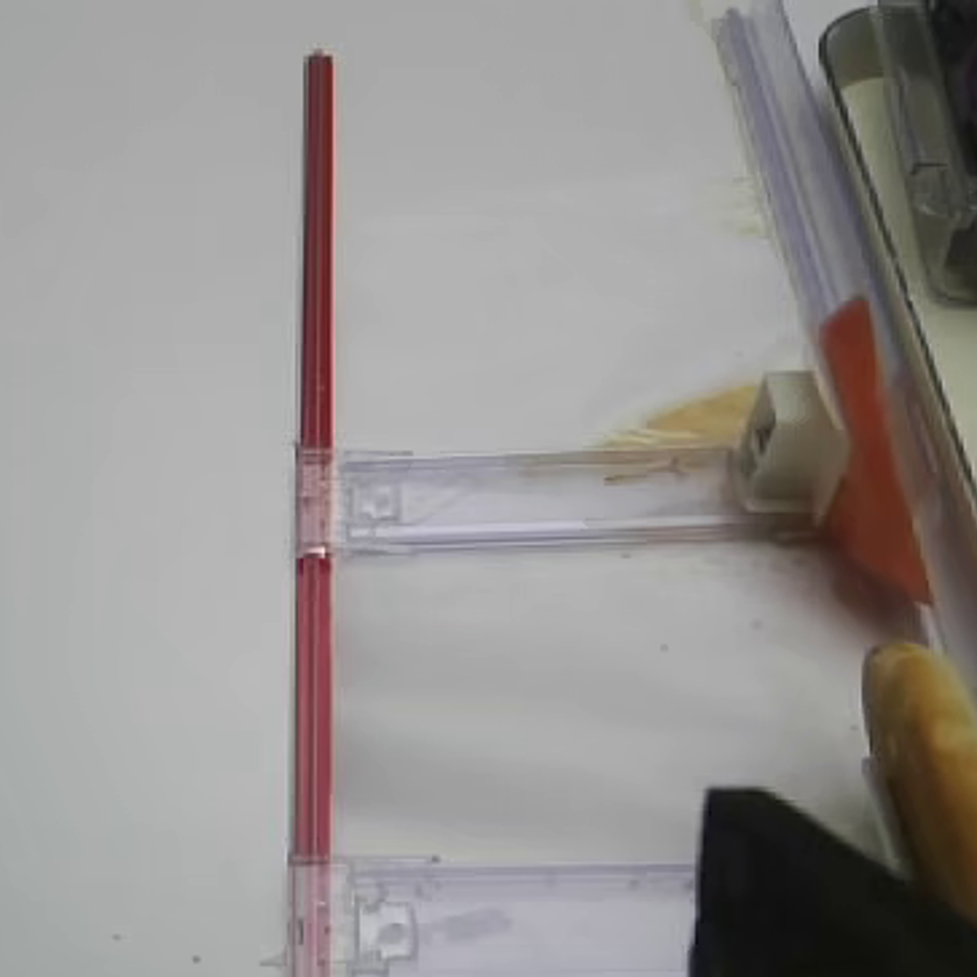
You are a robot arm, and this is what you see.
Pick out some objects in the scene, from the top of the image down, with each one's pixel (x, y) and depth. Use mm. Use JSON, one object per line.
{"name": "clear plastic bracket", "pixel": [352, 503], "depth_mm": 409}
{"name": "orange plastic piece", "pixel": [868, 519], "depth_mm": 357}

